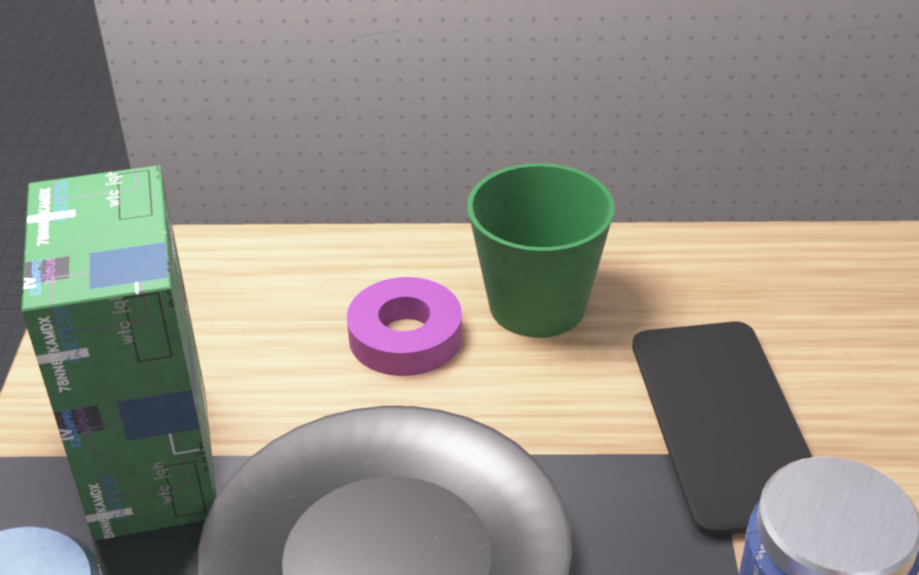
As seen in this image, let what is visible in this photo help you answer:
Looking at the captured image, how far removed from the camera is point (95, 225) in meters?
0.614

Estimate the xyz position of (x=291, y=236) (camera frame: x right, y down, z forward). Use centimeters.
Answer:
(-11.4, -3.5, 87.0)

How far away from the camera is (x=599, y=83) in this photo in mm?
1022

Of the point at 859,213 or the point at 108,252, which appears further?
the point at 859,213

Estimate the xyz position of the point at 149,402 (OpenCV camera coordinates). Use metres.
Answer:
(-0.150, 0.055, 0.618)

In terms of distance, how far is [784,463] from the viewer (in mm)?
693

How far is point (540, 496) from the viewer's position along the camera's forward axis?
2.193 ft

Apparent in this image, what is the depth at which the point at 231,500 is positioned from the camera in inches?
26.33

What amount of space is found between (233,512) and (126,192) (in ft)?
0.570

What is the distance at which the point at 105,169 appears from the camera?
2.474 meters

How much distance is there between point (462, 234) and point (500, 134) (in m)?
0.209

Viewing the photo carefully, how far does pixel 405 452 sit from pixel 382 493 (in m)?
0.028

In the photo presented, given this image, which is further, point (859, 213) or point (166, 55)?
point (859, 213)

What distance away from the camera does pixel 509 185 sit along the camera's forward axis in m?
0.794

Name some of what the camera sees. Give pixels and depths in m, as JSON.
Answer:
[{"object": "box", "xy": [118, 349], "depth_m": 0.593}, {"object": "cup", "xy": [539, 219], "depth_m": 0.810}]

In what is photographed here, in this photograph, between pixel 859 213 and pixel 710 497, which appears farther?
pixel 859 213

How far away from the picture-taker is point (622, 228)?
2.858ft

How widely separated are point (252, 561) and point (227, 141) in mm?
499
